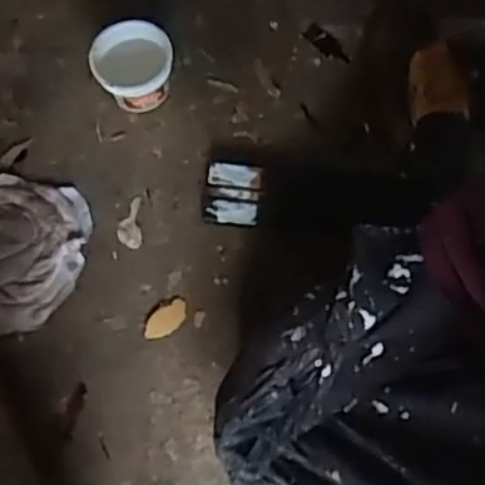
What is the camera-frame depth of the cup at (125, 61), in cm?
86.5
